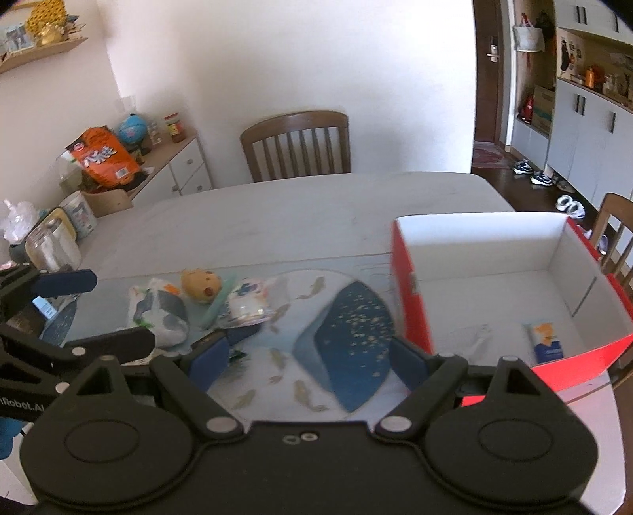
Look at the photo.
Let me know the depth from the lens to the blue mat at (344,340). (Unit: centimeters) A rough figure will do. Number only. 36
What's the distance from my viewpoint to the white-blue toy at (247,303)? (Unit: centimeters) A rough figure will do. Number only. 36
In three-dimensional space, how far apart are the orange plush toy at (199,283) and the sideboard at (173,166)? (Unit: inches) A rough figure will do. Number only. 33
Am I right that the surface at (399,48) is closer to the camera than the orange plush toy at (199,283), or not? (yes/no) no
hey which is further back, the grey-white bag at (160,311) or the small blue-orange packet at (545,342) grey-white bag
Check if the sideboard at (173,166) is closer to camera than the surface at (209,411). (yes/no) no
